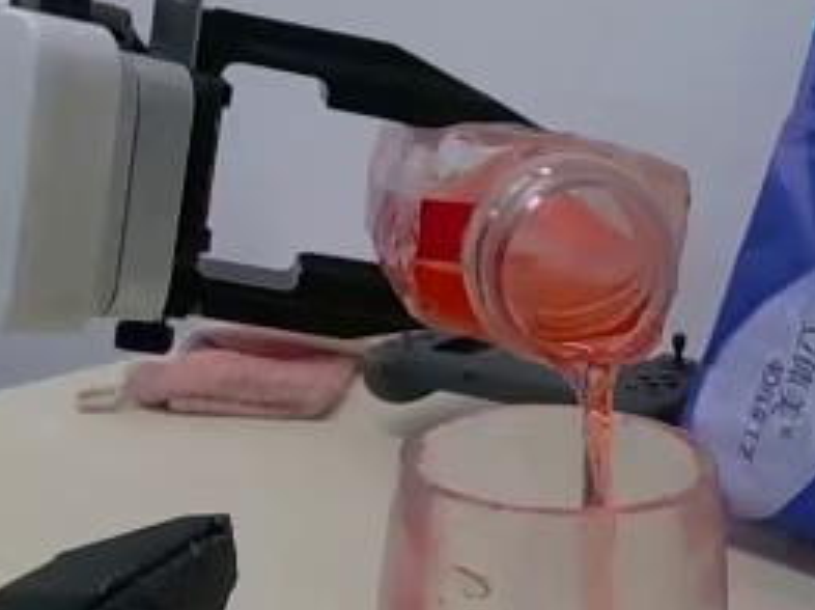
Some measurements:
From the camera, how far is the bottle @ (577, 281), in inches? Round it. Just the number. 9
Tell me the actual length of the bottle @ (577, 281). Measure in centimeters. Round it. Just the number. 7
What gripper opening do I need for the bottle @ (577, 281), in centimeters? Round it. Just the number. 4
